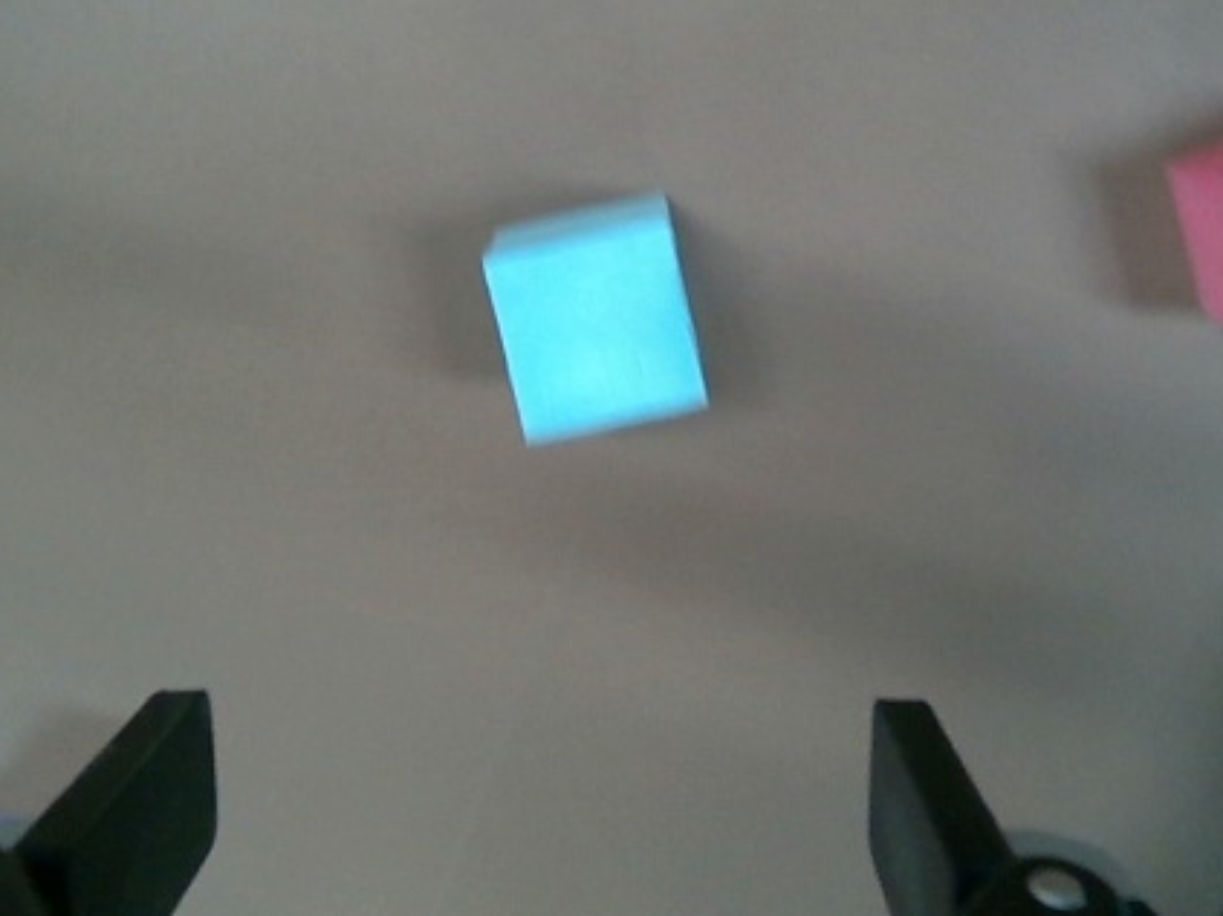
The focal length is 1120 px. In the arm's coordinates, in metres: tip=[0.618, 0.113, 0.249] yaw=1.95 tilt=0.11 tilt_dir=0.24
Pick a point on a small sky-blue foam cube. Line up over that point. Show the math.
Small sky-blue foam cube: at (591, 299)
Where the gripper would land: (595, 363)
Error right in the picture ~ -0.001 m
Error up in the picture ~ 0.021 m
Picture right, in the arm's axes = (cos(yaw), sin(yaw)) = (cos(1.95), sin(1.95)) = (-0.370, 0.929)
Picture up, in the arm's axes = (-sin(yaw), cos(yaw)) = (-0.929, -0.370)
Move = error right * picture right + error up * picture up = -0.001 * (-0.370, 0.929) + 0.021 * (-0.929, -0.370) = (-0.019, -0.009) m
Goal = tip + move = (0.618, 0.113) + (-0.019, -0.009) = (0.599, 0.104) m
Distance to move = sqrt((-0.019)**2 + (-0.009)**2) = 0.021 m
Lined up before the move (within 0.02 m)? 0.021 >= 0.02, so no
